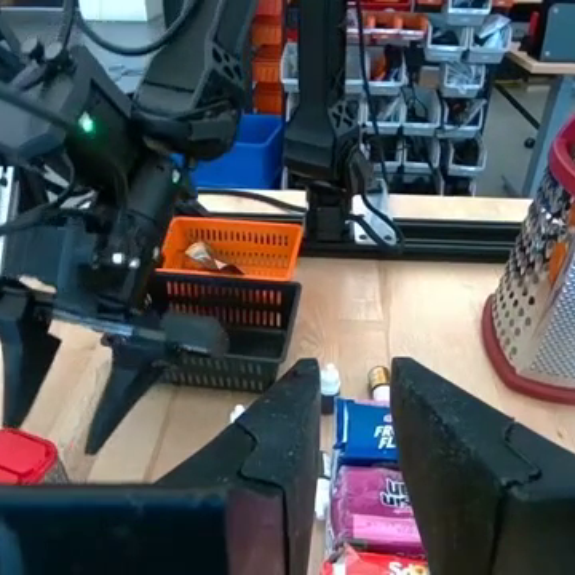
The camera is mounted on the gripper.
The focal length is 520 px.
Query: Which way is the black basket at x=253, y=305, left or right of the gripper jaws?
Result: Left
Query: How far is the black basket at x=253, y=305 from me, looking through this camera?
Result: 510 mm
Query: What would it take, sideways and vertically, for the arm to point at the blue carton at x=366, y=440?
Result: Right by 22 mm, then down by 107 mm
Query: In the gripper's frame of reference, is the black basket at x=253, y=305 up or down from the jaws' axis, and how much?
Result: Down by 137 mm
